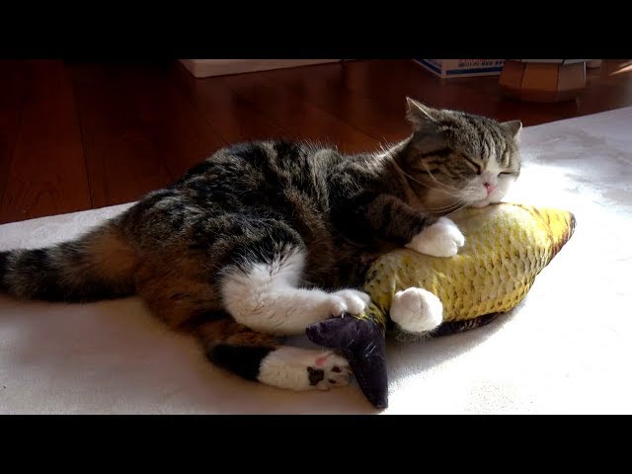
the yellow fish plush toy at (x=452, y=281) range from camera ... 0.80 m
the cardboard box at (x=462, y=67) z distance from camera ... 1.75 m
